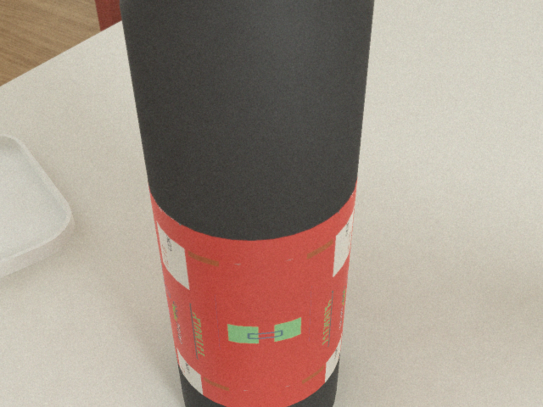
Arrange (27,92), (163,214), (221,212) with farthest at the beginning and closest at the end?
(27,92) → (163,214) → (221,212)

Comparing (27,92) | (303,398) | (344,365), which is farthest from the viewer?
(27,92)

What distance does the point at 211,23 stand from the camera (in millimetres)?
203

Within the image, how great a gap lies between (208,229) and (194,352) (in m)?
0.086

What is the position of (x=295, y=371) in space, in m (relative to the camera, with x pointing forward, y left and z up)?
(0.317, -0.011, -0.078)

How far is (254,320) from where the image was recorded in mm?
285

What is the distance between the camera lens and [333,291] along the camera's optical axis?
0.298 m

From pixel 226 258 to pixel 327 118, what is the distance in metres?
0.070

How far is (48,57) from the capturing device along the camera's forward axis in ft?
7.593

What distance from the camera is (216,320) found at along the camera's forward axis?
0.290 m

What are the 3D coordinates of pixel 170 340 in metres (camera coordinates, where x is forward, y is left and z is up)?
(0.413, 0.061, -0.083)

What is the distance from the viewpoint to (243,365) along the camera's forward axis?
0.307 meters

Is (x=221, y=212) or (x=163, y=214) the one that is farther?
(x=163, y=214)

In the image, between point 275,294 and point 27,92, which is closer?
point 275,294

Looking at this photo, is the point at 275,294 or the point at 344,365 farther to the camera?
the point at 344,365

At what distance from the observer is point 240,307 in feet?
0.921

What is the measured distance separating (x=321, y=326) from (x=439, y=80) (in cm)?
39.5

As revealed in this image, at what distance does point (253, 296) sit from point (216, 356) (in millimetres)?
49

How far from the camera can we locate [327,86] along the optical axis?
0.222m

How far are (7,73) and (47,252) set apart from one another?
6.445 ft

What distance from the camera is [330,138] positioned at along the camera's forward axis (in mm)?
237

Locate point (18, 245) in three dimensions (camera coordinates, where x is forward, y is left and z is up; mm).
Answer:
(471, 175, -29)

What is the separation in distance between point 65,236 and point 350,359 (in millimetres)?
214
